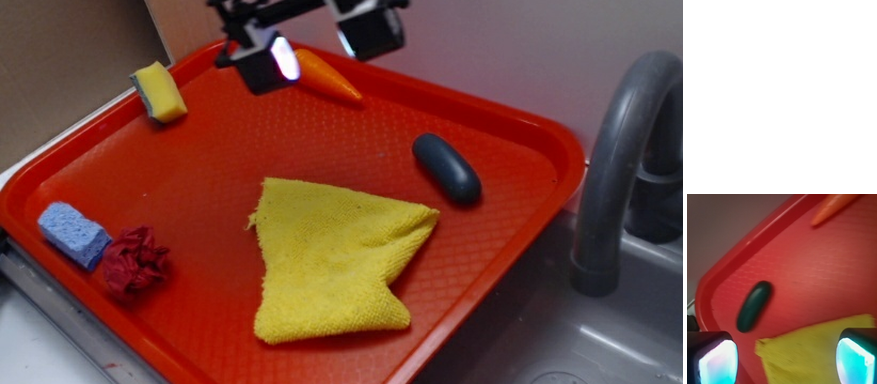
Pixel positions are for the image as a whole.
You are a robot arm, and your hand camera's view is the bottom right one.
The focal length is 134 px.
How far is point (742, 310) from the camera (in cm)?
17.8
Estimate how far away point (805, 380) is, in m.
0.17
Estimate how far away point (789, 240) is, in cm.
17.0
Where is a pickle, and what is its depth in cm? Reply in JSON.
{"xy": [754, 305], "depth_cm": 17.4}
